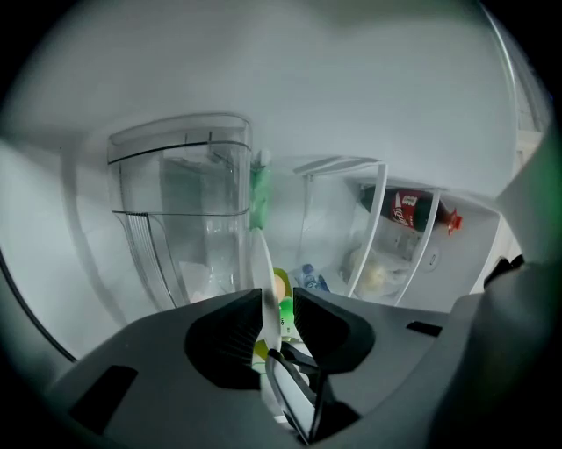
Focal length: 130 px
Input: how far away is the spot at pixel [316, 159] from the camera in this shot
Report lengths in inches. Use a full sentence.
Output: The distance from the camera to the spot at pixel [316, 159] is 8.1 in.
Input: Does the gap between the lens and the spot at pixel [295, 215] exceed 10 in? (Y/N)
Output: Y
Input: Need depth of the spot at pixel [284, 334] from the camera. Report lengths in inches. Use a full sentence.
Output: The distance between the lens and the spot at pixel [284, 334] is 7.7 in.
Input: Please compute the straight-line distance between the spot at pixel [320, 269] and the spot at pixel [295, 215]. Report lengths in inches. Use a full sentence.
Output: A string stretched from the spot at pixel [320, 269] to the spot at pixel [295, 215] would measure 10.3 in.
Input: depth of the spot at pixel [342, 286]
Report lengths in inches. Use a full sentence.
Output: Seen from the camera, the spot at pixel [342, 286] lies at a depth of 18.3 in.
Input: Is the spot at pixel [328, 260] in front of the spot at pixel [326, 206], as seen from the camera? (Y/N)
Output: N
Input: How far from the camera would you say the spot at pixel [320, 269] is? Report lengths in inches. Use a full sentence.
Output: The camera is separated from the spot at pixel [320, 269] by 20.4 in.
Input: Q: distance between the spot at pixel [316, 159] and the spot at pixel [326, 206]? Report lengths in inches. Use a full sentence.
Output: From the spot at pixel [316, 159] to the spot at pixel [326, 206] it is 10.3 in.
